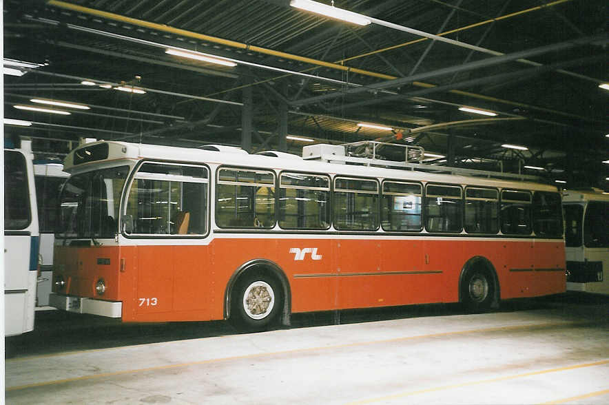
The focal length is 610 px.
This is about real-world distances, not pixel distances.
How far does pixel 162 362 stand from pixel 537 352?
5.56 m

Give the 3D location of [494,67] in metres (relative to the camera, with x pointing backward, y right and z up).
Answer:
(-18.16, 5.62, 3.99)

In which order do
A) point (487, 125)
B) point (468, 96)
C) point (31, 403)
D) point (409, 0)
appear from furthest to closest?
point (487, 125)
point (468, 96)
point (409, 0)
point (31, 403)

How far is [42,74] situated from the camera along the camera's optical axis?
1738 centimetres

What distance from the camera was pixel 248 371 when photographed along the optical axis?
307 inches

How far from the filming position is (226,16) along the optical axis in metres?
13.1

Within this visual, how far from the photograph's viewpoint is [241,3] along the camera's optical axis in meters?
12.6

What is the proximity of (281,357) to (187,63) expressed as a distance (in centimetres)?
1034

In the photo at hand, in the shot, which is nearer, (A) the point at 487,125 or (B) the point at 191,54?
(B) the point at 191,54

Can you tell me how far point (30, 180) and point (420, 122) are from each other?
1883cm

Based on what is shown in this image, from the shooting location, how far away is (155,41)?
13.9 meters

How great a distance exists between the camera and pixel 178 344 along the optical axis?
9.77 meters

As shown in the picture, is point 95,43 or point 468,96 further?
point 468,96

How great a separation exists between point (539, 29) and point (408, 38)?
3312 mm

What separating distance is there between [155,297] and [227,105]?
40.8ft

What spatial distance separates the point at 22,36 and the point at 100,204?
18.4 feet

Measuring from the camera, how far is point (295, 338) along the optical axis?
10.4 metres

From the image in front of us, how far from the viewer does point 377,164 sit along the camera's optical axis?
1302 centimetres

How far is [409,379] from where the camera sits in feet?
24.5

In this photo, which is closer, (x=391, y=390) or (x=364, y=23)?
(x=391, y=390)

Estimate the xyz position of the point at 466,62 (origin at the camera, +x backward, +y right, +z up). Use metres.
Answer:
(-14.75, 3.89, 3.37)

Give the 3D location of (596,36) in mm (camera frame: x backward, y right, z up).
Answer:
(-12484, 5954, 3373)

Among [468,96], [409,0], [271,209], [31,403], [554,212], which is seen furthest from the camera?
[468,96]
